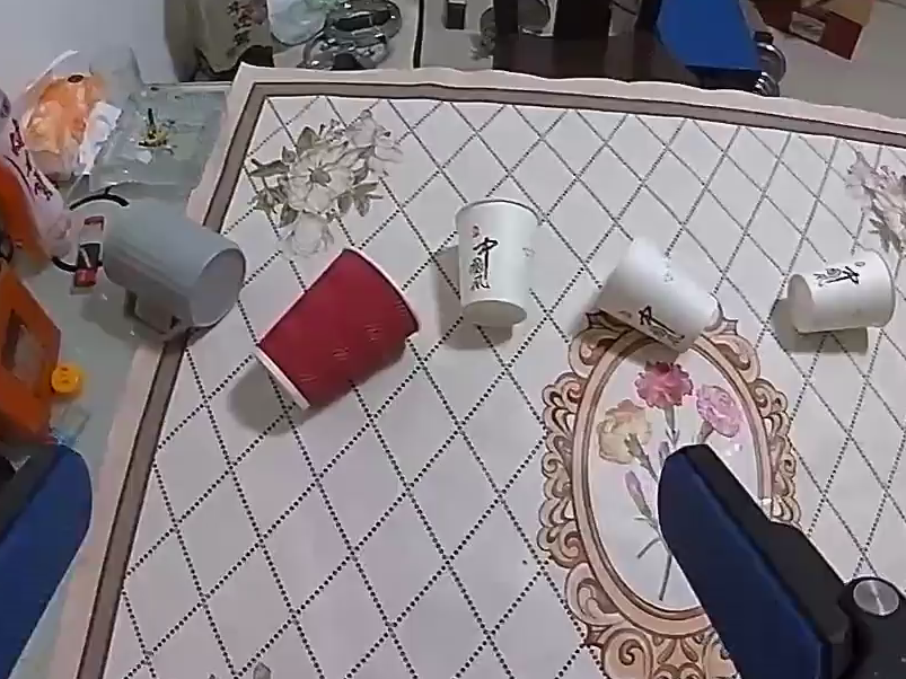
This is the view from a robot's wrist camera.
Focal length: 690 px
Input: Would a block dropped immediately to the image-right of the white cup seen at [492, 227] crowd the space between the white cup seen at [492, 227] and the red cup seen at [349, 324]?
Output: no
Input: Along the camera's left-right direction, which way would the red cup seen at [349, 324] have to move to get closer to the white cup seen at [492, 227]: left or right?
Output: right
